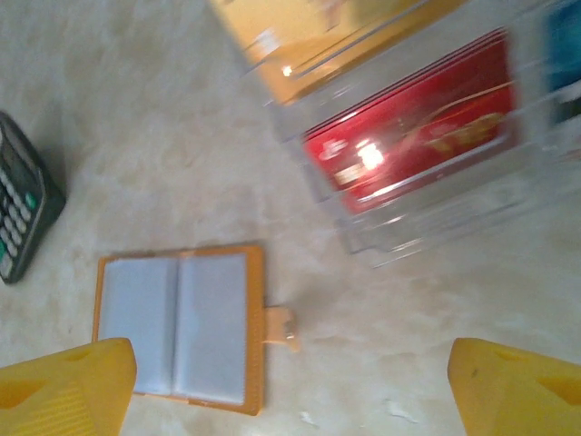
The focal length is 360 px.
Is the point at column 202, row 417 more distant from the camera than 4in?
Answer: Yes
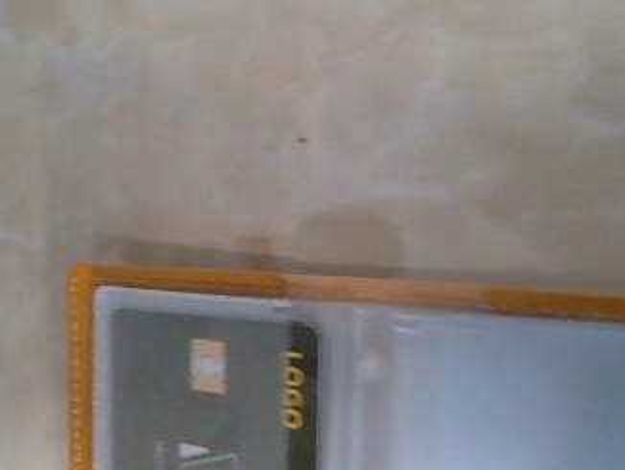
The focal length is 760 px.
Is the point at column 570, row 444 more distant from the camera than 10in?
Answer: No
